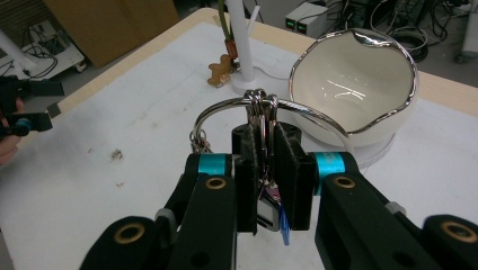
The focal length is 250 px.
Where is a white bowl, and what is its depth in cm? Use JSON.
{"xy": [354, 80], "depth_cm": 31.4}
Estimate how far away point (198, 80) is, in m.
0.45
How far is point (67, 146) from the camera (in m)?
0.40
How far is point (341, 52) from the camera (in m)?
0.30
